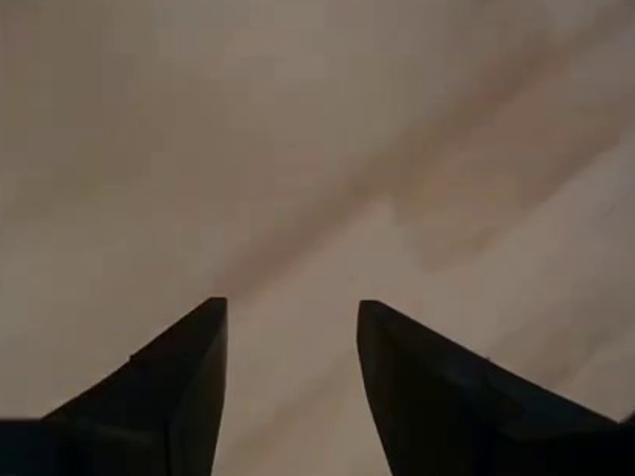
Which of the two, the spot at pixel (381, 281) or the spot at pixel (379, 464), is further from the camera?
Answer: the spot at pixel (379, 464)
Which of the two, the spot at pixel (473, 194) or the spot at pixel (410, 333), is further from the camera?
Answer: the spot at pixel (473, 194)
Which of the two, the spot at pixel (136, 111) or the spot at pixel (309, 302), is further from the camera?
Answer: the spot at pixel (309, 302)
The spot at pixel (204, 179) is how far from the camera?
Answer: 148mm
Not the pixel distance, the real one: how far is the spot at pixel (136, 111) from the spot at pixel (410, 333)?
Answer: 95mm
